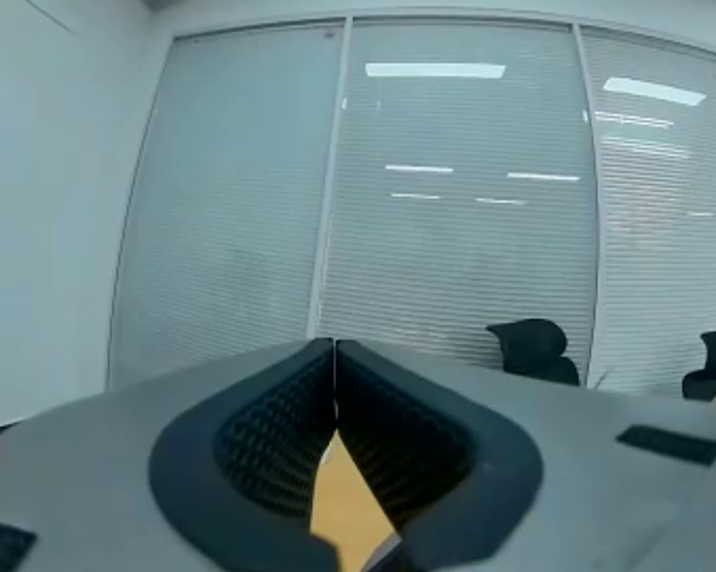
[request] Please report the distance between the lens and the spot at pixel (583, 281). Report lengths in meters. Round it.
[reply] It's 1.13 meters away.
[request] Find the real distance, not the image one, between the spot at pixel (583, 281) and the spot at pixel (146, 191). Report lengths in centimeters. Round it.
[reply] I get 201 centimeters.
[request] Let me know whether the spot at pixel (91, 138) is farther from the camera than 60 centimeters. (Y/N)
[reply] Y.
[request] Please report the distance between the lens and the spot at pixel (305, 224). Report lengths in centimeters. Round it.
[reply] Roughly 126 centimeters from the viewpoint.
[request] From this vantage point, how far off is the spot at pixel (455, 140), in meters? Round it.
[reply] Roughly 1.14 meters.
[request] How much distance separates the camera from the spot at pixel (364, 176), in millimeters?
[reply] 1207 millimeters.
